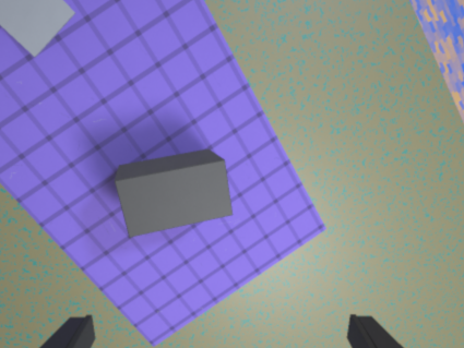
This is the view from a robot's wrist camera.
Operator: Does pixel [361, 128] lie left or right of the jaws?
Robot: right
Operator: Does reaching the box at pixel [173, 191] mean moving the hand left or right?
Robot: left
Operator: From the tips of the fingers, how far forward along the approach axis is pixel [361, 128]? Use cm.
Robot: 35.3cm
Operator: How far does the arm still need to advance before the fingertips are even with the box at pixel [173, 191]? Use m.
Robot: 0.211m
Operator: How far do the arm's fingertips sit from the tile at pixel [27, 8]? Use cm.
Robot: 36.4cm
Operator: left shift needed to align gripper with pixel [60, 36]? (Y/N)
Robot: Y
